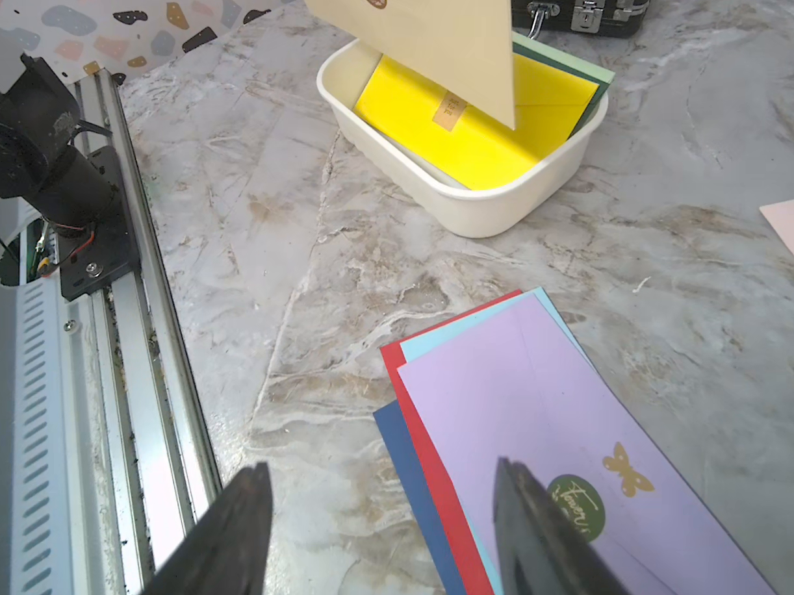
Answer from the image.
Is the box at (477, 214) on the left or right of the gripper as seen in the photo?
right
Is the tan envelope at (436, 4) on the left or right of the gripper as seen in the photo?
right
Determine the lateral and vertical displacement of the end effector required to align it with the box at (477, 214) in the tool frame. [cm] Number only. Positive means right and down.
(6.6, 4.0)
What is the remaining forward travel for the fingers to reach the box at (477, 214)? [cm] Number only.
22.7
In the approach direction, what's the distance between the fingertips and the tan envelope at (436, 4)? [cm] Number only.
20.0
